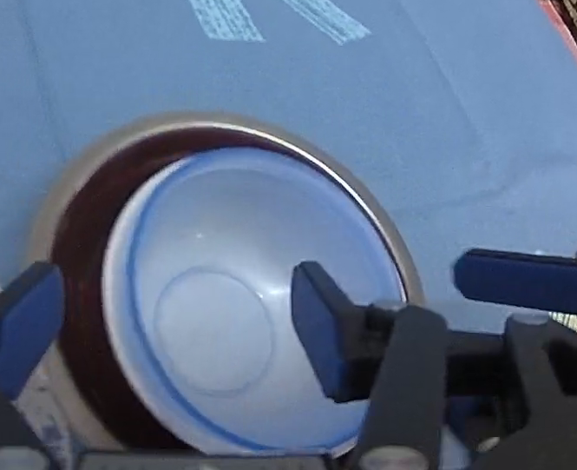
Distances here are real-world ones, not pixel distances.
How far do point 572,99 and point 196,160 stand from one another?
0.381 metres

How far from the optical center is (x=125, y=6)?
12.31 inches

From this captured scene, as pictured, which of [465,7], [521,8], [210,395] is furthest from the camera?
[521,8]

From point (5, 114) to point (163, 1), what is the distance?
117 mm

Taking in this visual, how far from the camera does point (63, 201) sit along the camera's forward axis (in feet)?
0.662

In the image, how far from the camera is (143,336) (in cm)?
18.2

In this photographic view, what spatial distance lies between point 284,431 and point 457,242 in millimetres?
170

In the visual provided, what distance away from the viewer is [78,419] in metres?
0.178

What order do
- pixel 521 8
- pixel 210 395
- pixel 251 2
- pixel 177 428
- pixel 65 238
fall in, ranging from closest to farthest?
pixel 177 428
pixel 65 238
pixel 210 395
pixel 251 2
pixel 521 8

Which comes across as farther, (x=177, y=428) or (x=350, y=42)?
(x=350, y=42)

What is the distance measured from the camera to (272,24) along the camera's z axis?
0.357 metres

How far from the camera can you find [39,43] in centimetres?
27.8

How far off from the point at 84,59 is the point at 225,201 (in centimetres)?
11.3

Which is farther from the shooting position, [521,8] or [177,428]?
[521,8]

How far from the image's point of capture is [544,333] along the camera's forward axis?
0.317ft

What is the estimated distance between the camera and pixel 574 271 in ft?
0.648

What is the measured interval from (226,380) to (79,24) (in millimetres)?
185

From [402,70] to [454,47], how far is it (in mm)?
68

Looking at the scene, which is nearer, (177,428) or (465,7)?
(177,428)

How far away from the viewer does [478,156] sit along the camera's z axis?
387 millimetres

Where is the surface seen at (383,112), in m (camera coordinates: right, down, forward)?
(0.055, -0.069, 0.365)

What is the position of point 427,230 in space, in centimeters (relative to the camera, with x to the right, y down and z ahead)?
(7.3, -0.1, 33.8)

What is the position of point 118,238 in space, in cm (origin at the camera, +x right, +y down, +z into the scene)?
(-5.1, 0.2, 19.1)
